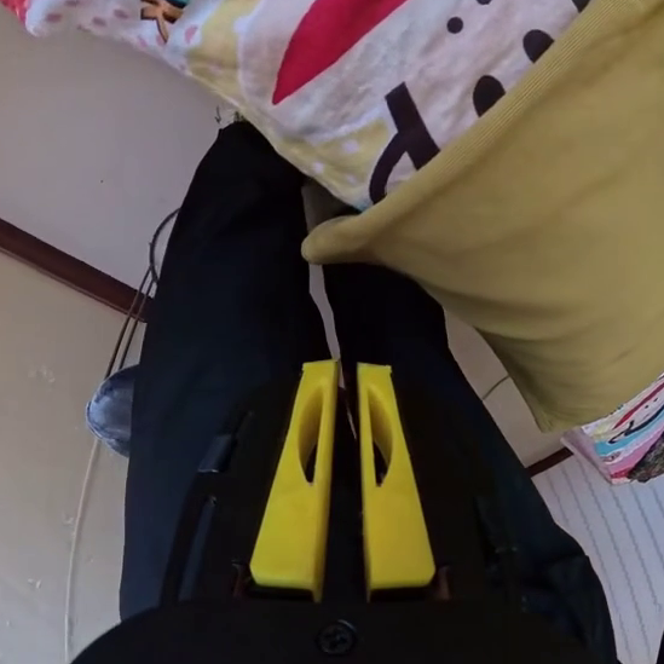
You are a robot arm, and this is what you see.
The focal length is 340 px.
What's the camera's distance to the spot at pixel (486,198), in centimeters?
19
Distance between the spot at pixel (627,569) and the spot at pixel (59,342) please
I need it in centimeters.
322
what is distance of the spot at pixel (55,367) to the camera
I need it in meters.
0.78
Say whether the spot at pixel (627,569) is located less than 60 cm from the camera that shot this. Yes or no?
no
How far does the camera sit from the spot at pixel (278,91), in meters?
0.16
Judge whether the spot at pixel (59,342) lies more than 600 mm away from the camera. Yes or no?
yes
